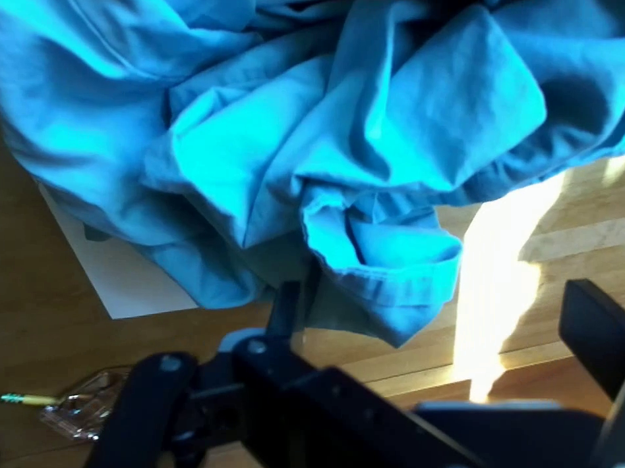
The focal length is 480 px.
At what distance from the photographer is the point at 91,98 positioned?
0.580ft

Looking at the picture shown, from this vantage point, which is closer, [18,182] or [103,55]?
[103,55]

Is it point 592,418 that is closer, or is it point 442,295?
point 592,418

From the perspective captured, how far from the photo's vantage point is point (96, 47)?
0.513ft

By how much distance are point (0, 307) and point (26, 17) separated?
25.9cm

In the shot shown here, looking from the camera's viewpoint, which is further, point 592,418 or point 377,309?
point 377,309

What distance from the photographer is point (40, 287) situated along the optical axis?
33.5 cm

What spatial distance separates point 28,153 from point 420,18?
0.146 m

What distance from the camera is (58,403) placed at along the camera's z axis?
41.0 cm

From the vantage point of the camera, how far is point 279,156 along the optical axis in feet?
0.580

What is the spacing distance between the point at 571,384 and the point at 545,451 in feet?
1.696

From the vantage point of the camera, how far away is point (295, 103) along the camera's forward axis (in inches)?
7.30

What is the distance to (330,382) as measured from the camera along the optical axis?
93mm

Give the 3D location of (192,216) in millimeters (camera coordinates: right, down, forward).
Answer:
(-54, -8, 223)

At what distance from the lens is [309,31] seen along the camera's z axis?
0.638 feet

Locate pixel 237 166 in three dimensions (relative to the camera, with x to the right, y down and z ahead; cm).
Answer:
(-2.7, -2.5, 17.8)

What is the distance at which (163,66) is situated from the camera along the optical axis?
173 mm

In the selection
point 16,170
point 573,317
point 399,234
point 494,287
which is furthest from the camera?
point 494,287

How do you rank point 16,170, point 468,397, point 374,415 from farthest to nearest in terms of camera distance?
point 468,397 → point 16,170 → point 374,415

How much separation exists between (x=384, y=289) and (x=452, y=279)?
0.031 m

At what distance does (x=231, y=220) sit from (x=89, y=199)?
0.196ft

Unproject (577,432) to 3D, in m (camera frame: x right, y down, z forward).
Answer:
(0.048, 0.036, 0.085)

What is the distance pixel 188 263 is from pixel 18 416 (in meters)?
0.312
